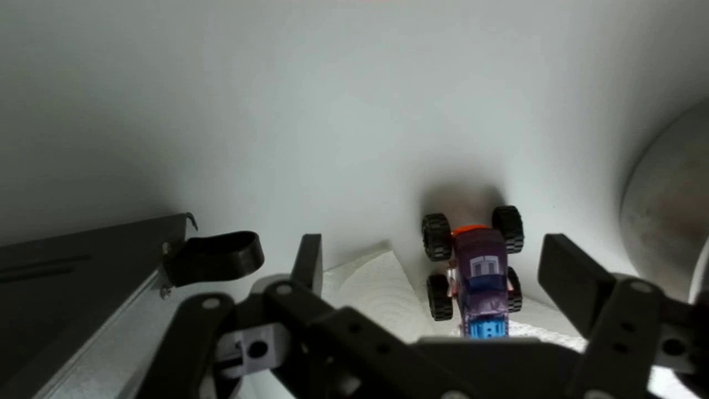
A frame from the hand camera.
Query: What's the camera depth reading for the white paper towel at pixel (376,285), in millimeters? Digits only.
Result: 254
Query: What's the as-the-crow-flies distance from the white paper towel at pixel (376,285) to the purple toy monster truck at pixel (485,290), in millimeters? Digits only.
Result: 70
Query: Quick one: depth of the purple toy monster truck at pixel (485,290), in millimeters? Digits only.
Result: 211
